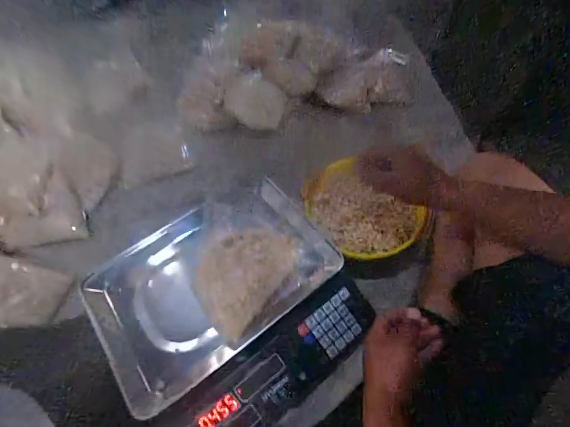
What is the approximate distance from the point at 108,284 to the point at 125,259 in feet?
0.138

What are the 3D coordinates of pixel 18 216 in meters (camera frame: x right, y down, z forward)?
(-0.528, 0.007, 0.734)

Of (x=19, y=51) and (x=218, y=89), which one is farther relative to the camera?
(x=19, y=51)

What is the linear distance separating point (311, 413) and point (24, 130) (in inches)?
38.58

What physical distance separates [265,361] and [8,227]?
0.602 m

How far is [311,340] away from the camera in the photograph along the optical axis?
0.501m

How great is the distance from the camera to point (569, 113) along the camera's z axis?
38.2 centimetres

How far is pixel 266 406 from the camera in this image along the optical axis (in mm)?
468

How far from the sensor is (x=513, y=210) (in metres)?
0.427

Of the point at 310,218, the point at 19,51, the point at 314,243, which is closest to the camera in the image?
the point at 314,243

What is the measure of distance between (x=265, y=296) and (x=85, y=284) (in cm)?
27.8

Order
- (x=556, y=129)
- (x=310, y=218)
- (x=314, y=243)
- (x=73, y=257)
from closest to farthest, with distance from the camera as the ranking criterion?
(x=556, y=129)
(x=314, y=243)
(x=310, y=218)
(x=73, y=257)

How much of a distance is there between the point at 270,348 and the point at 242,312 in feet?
0.247

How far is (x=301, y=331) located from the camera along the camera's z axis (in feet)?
1.643

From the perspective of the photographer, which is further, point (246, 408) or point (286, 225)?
point (286, 225)

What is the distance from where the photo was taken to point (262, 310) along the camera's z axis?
18.62 inches

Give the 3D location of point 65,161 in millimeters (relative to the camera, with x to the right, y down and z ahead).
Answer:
(-487, -116, 809)

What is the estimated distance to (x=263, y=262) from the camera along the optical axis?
0.489m

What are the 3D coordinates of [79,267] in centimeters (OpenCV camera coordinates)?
(-44.3, 11.7, 78.4)

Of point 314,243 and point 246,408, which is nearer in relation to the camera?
point 246,408

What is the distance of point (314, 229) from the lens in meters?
0.572

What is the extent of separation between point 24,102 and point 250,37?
721 mm

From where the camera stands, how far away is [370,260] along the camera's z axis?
0.536 m
